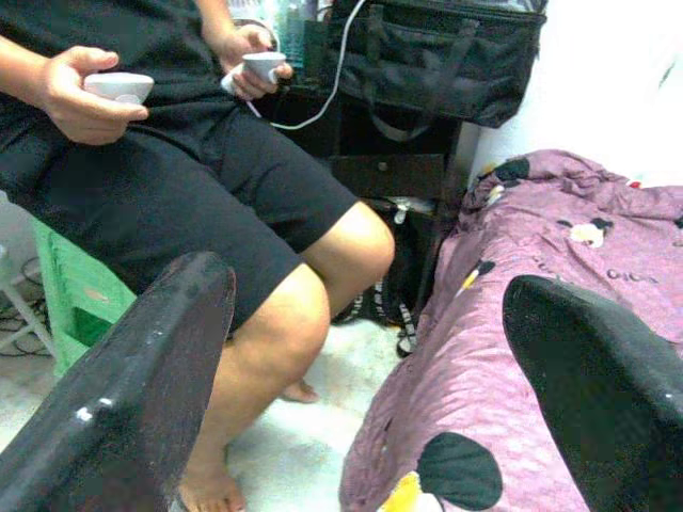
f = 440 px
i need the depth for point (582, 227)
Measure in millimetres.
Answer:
1011 mm
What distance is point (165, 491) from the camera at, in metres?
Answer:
0.07 m
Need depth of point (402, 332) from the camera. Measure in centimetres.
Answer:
129 cm
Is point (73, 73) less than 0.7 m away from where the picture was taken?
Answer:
yes
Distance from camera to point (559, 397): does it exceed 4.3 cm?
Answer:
yes
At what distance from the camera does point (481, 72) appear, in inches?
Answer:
35 in
